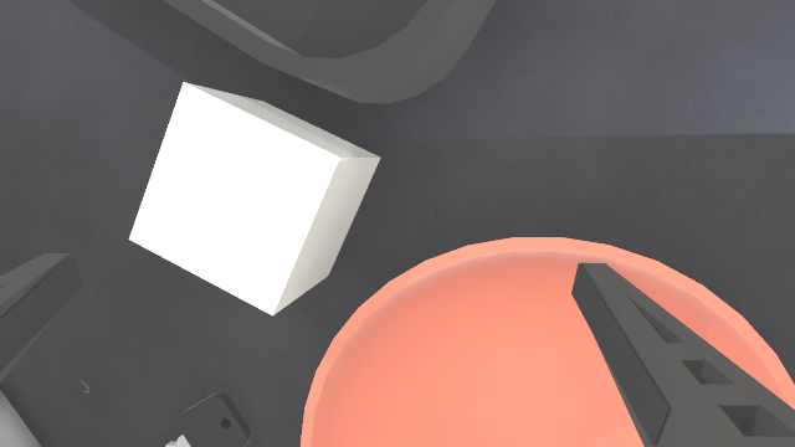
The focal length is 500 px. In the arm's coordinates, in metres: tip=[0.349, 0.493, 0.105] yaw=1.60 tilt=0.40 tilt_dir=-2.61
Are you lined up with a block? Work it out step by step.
Block: at (251, 196)
Spot straight below the gripper: (402, 221)
Gap right in the image ≈ -0.029 m
Gap up in the image ≈ 0.010 m
Image right, in the arm's axes = (cos(yaw), sin(yaw)) = (cos(1.60), sin(1.60)) = (-0.029, 1.000)
Image up, in the arm's axes = (-sin(yaw), cos(yaw)) = (-1.000, -0.029)
Move = gap right × image right + gap up × image up = -0.029 × (-0.029, 1.000) + 0.010 × (-1.000, -0.029) = (-0.009, -0.029) m
Target = tip + move = (0.349, 0.493) + (-0.009, -0.029) = (0.340, 0.464) m
Length of the move = √((-0.009)² + (-0.029)²) = 0.030 m
Lined up (within 0.02 m)? 0.030 ≥ 0.02, so no
